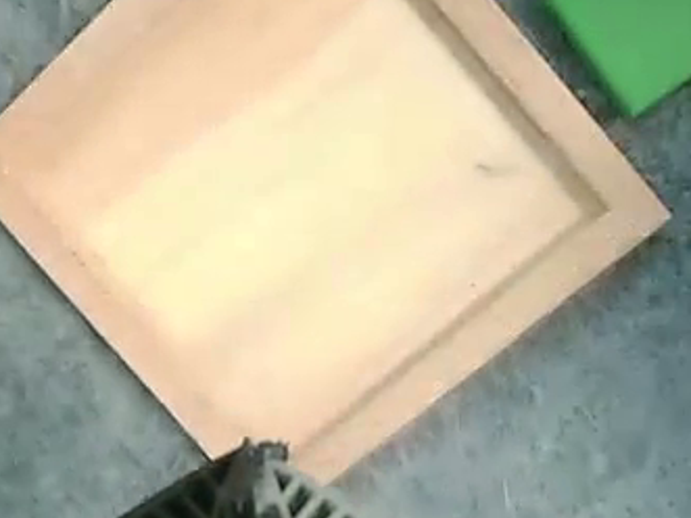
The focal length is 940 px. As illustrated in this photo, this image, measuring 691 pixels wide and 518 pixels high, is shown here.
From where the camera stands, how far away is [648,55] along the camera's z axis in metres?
0.214

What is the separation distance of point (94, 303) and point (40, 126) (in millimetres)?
45

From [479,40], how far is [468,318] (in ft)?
0.207

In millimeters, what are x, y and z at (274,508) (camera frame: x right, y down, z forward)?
(-8, 30, 112)

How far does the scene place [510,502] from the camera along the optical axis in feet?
0.768

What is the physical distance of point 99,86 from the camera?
0.228m

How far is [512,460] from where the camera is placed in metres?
0.233

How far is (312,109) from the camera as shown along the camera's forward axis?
22.6 cm

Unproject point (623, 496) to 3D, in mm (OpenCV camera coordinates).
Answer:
(68, 58, 232)

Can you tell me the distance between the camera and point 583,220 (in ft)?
0.731

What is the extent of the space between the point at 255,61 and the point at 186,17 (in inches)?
0.75

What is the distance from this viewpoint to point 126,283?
0.234m

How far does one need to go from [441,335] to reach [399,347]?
11 mm

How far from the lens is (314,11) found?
22.4 centimetres
